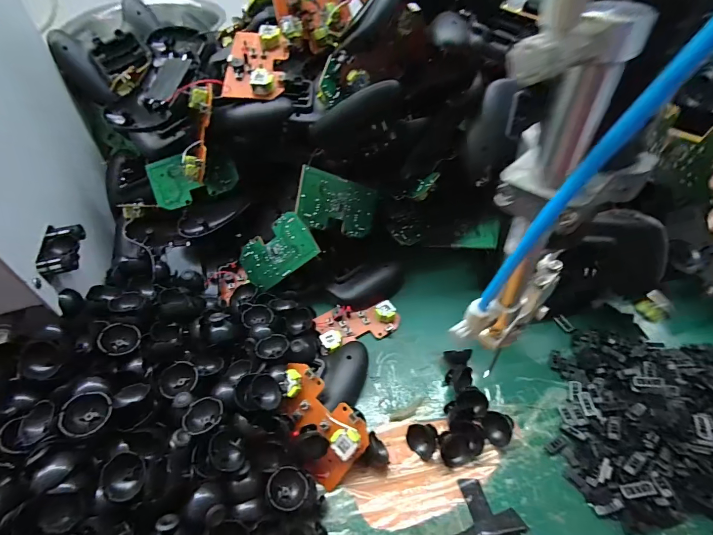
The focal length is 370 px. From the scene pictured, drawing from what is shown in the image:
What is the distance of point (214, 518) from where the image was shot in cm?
23.5

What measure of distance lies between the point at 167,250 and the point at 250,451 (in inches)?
9.89

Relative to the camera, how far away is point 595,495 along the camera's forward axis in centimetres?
27.7

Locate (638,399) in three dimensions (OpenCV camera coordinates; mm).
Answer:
(245, 115, 322)

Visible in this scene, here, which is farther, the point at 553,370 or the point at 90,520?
the point at 553,370

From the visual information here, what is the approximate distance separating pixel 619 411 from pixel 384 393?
0.196 meters

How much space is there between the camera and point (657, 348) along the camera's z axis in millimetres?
359

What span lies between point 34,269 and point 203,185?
170 millimetres

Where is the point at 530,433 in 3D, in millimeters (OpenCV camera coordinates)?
(145, 139, 309)

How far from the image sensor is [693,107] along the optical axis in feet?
1.469

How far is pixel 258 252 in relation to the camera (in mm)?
399

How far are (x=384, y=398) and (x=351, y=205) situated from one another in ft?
0.629

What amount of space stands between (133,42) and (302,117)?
9.90 inches

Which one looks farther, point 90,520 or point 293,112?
point 293,112

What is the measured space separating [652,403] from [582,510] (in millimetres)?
114

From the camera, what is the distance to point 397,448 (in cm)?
30.6

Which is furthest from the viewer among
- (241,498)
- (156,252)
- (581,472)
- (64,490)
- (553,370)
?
(156,252)

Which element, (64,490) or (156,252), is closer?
(64,490)

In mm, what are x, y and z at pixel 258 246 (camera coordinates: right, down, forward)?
(-106, -23, 399)

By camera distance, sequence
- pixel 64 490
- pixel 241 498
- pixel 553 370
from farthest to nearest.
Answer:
1. pixel 553 370
2. pixel 241 498
3. pixel 64 490

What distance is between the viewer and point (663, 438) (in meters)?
0.287

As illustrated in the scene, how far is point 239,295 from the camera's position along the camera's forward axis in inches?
15.52

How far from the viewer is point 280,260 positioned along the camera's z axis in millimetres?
385
